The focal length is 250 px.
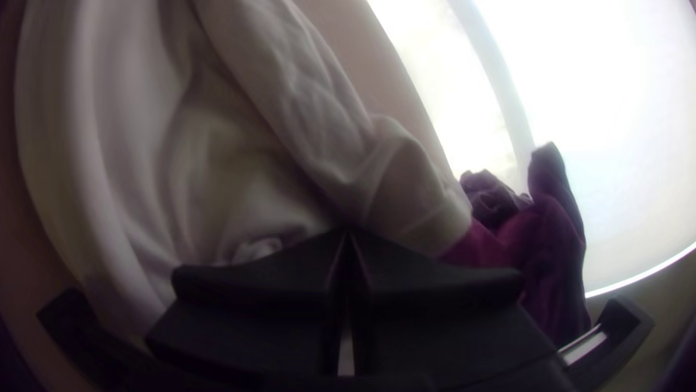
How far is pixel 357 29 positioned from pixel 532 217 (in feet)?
1.00

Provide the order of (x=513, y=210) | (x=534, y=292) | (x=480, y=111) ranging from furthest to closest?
(x=480, y=111) → (x=513, y=210) → (x=534, y=292)

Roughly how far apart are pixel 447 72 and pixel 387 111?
30.7cm

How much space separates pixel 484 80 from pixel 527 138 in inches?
6.78

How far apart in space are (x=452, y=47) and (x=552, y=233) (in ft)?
1.62

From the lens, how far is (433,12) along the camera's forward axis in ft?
1.41

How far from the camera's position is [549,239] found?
0.12m

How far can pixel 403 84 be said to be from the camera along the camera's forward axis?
354 millimetres

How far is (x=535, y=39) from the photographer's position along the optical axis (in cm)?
35.2

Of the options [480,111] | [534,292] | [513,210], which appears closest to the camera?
[534,292]

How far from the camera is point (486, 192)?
178 mm

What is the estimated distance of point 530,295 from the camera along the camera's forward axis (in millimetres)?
117

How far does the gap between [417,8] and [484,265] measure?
0.56 meters

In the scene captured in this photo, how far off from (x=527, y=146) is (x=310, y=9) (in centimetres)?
54.6

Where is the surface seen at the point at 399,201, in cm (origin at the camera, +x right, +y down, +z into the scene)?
(2.2, 0.2, 10.9)

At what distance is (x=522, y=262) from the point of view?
0.434 ft

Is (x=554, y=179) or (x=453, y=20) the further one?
(x=453, y=20)

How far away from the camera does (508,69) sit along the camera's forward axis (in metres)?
0.42

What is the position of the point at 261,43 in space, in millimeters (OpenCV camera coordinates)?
(-40, -68, 94)

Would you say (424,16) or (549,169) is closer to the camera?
(549,169)

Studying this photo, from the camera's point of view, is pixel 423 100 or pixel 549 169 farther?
pixel 423 100

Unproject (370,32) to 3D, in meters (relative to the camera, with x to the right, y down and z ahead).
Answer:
(0.033, -0.241, 0.315)

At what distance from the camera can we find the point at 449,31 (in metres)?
0.44
